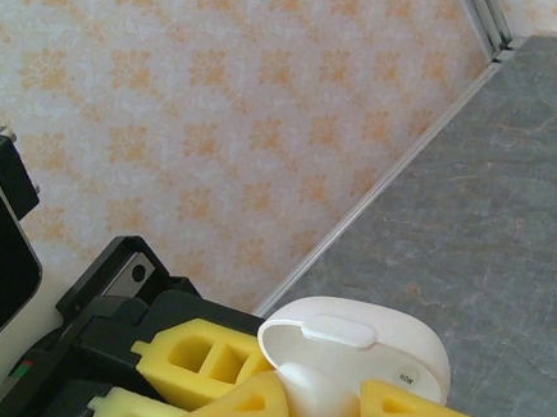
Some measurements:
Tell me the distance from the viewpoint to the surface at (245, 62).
680 millimeters
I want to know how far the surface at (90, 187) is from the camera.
660 millimeters
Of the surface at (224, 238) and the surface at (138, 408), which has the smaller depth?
the surface at (138, 408)
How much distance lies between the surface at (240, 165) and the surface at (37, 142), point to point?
255 millimeters
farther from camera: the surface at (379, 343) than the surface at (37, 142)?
nope
